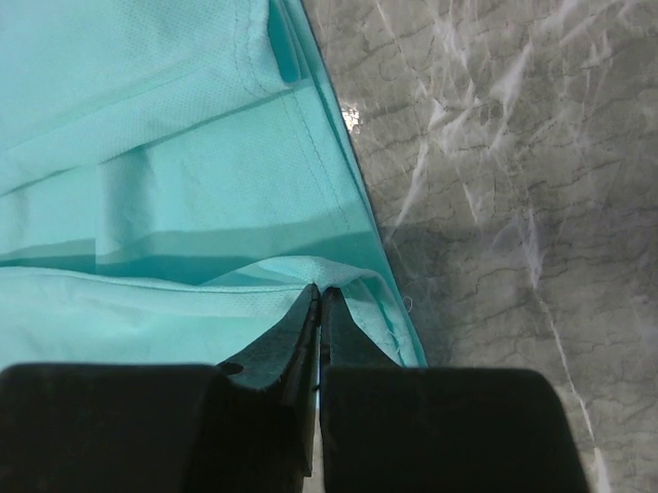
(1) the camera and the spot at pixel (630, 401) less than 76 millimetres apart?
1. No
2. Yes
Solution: 1
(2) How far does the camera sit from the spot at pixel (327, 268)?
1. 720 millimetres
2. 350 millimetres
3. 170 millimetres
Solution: 3
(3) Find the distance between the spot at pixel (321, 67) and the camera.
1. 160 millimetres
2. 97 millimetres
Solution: 1
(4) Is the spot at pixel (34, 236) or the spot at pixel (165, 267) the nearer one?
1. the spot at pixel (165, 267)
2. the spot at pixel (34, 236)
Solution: 1
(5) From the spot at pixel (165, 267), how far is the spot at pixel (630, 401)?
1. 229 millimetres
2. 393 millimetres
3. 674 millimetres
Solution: 1
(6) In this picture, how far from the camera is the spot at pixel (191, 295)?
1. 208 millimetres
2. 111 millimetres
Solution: 1
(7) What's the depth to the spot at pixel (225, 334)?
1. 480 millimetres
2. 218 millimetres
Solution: 2
